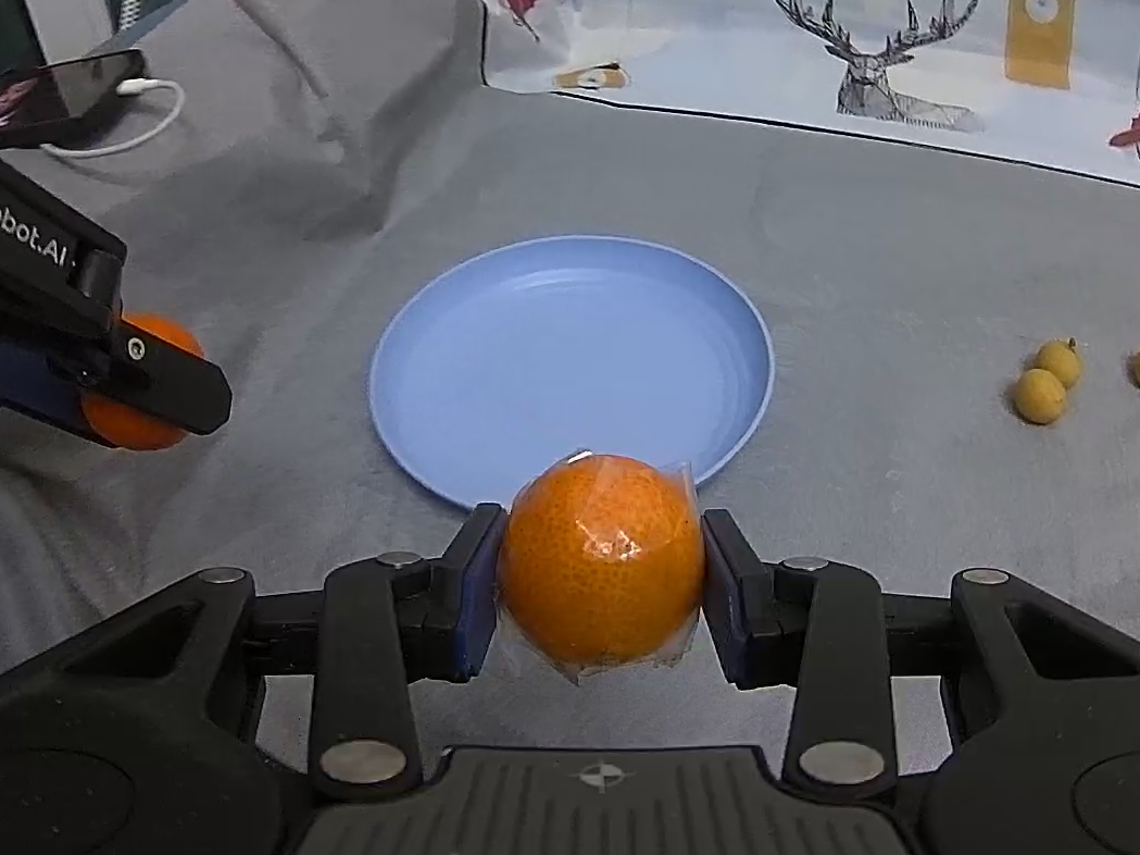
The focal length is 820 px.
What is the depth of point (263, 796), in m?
0.050
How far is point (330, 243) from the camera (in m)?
0.494
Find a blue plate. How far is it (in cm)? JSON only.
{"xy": [548, 348], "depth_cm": 42.5}
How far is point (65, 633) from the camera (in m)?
0.268
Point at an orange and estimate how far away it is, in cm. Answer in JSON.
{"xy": [602, 540], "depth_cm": 11.4}
